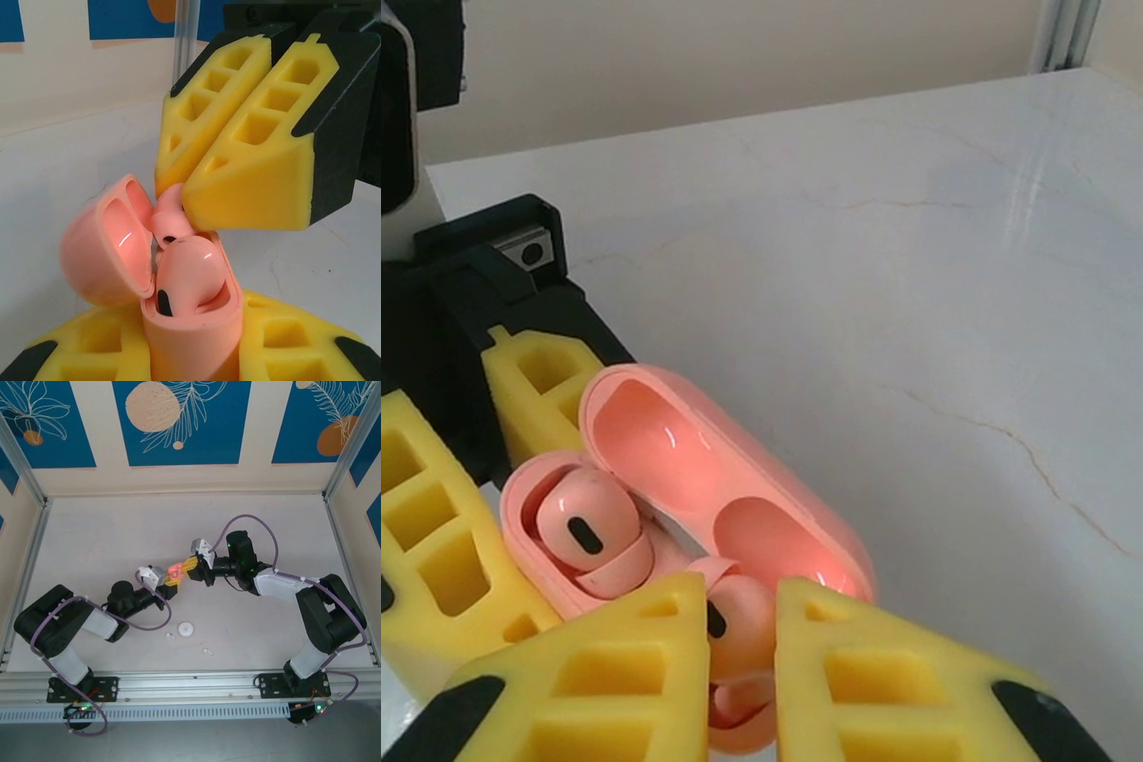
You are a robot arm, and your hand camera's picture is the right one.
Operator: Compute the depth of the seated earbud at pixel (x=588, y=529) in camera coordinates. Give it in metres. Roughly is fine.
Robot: I'd say 0.10 m.
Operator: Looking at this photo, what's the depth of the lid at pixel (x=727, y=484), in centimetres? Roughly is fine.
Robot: Around 10 cm.
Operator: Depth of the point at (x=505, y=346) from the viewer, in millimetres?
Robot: Around 125 mm.
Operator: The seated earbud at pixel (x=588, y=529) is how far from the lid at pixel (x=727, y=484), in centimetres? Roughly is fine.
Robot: Around 2 cm, point to point.
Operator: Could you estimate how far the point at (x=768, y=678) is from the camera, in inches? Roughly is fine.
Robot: About 4 in.
